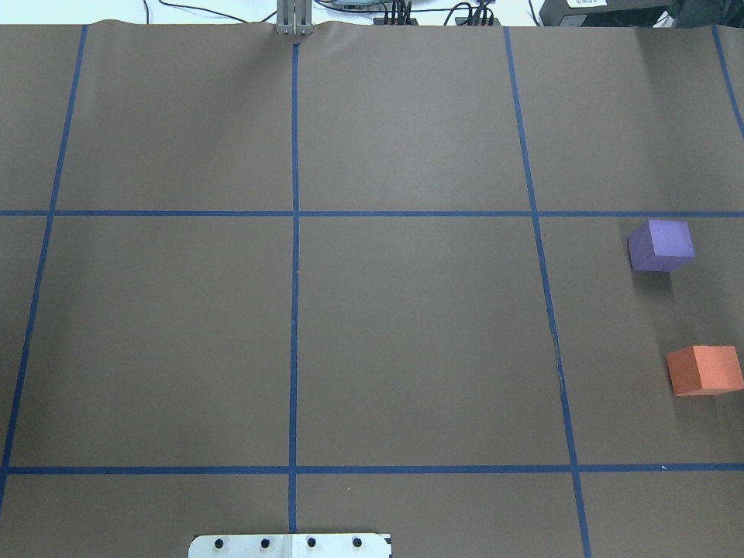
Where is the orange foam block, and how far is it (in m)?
(694, 370), 0.758 m
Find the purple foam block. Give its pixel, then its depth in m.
(657, 245), 0.822 m
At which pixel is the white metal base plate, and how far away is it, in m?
(294, 545), 0.705 m
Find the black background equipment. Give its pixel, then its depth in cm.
(683, 14), 114.7 cm
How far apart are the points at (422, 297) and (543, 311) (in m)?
0.19
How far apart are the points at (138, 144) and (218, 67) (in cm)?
21.9
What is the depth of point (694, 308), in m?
0.85
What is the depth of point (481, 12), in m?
1.15
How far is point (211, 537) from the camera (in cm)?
72.2
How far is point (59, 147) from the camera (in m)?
0.94
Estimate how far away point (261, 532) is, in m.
0.73
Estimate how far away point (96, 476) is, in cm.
75.4
